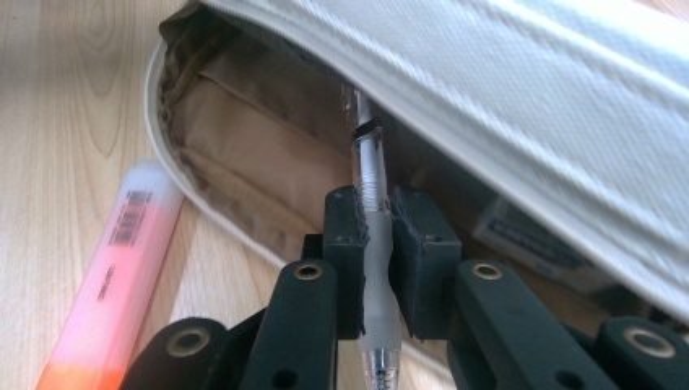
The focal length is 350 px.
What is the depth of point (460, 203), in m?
0.115
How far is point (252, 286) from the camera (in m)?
0.140
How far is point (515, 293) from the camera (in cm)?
6.4
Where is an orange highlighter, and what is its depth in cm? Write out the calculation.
Pixel: (122, 275)
Opposite edges: (88, 271), (151, 298)
Size in pixels = √((151 - 88)² + (298 - 271)²) = 69 px
Real size ≈ 2.5 cm
Depth = focal length × real size / size in pixels = 350 × 2.5 / 69 = 12.7 cm
